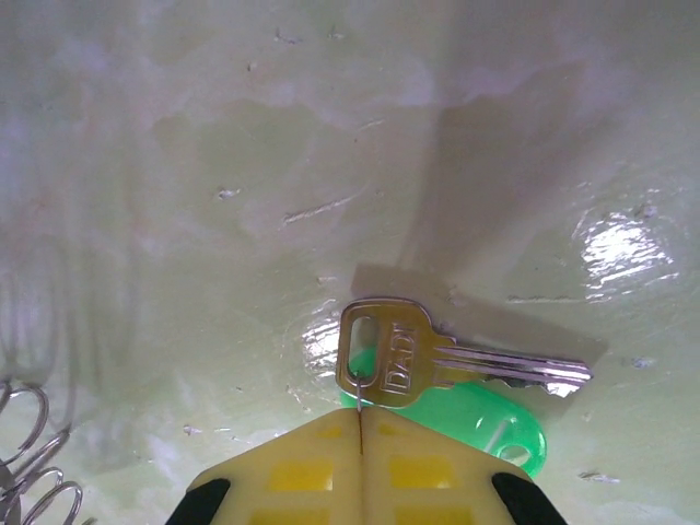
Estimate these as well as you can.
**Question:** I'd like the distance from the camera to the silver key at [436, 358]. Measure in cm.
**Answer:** 9 cm

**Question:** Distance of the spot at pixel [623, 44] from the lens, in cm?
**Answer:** 7 cm

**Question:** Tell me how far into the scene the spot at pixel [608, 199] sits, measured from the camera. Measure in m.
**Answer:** 0.08 m

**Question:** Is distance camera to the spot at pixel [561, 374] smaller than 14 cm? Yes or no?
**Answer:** yes

